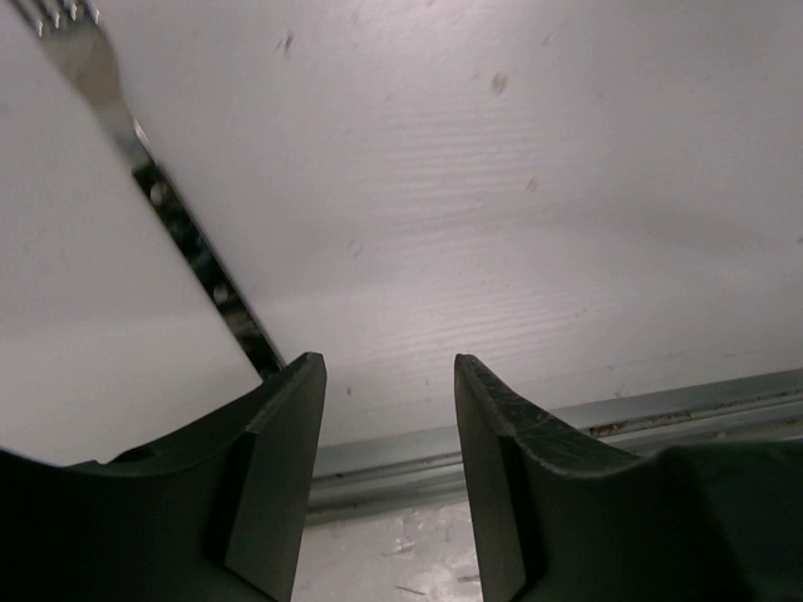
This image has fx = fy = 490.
end effector lateral offset to the fork - left by 12.1 centimetres
forward gap from the gripper tips along the gripper's axis to the fork - 11.6 centimetres
